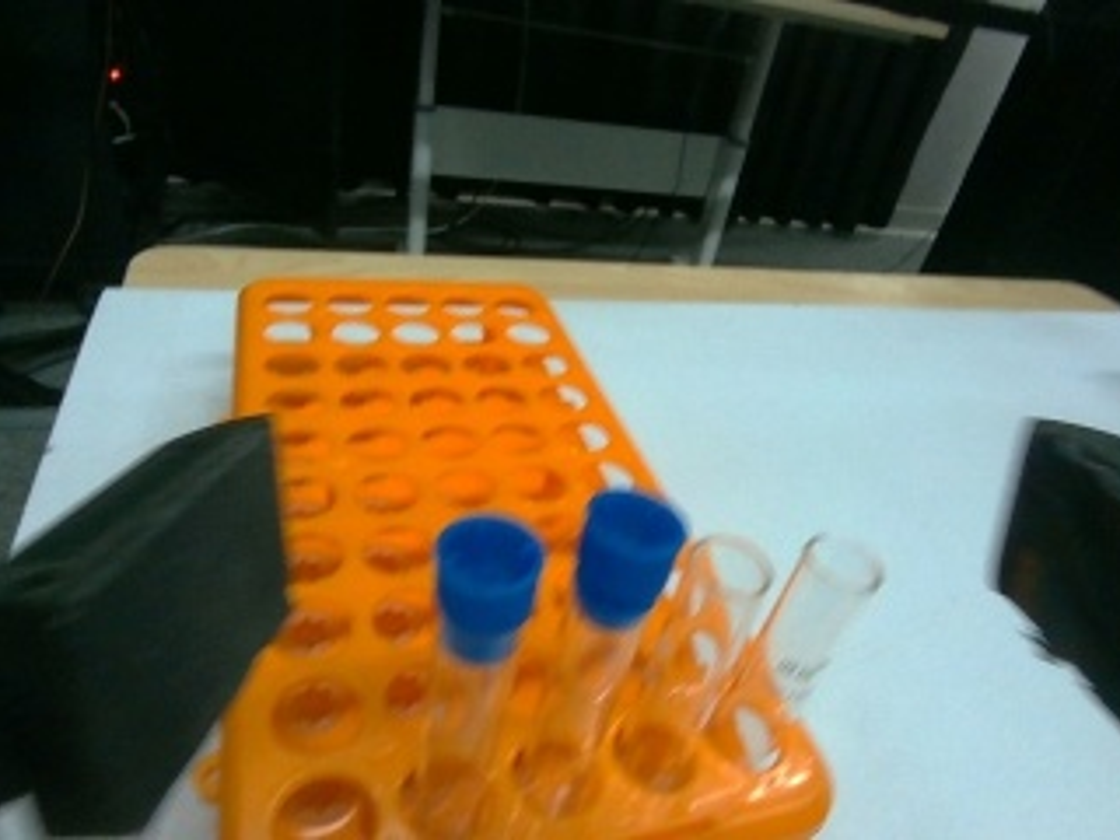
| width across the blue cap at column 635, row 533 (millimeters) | 14 |
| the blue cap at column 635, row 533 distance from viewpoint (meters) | 0.12 |
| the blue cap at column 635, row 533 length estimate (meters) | 0.02 |
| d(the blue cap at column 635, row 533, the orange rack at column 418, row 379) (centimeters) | 16 |
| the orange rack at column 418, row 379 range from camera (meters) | 0.26 |
